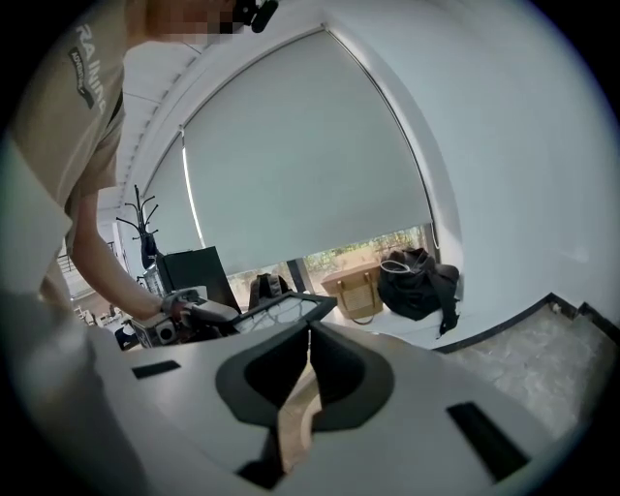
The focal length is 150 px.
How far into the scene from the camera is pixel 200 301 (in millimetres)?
198

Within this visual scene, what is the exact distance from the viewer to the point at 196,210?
3.720 feet

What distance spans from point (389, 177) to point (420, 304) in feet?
2.077

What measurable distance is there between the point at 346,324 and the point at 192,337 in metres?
0.732

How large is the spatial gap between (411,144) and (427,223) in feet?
1.428

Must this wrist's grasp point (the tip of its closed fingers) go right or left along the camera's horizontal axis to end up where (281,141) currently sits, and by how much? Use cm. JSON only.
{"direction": "left", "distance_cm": 18.1}

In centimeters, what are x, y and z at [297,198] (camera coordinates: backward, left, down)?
(-83.6, 7.9, -29.8)

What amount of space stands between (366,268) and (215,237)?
1.171 m

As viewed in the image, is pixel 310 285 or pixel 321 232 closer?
pixel 321 232

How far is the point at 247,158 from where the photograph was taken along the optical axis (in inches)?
34.66

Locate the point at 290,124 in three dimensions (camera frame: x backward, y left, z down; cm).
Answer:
(-75.4, 13.3, -78.1)

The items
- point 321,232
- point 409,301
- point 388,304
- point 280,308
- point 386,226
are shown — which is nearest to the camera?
point 280,308

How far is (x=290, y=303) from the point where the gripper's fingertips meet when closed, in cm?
13.9

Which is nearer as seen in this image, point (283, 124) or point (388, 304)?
point (388, 304)

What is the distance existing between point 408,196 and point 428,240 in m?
0.326

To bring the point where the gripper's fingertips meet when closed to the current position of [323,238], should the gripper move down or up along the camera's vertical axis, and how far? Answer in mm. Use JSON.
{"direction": "up", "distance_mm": 109}

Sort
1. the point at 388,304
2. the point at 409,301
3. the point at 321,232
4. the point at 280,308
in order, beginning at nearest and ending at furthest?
the point at 280,308 < the point at 409,301 < the point at 388,304 < the point at 321,232

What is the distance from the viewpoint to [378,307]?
0.719 metres

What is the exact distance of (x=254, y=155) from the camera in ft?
2.830

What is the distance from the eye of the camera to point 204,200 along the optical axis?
3.517 feet

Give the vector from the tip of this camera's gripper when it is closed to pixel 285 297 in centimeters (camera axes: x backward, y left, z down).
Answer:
(-15.2, 4.1, 3.7)

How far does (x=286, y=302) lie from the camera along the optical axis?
243 millimetres

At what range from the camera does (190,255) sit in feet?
2.265

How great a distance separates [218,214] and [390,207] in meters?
1.217

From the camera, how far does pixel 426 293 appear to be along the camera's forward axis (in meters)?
0.508

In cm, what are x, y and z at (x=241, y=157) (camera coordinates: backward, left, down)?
(-89.3, 49.8, -65.4)

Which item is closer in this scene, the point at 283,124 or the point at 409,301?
the point at 409,301
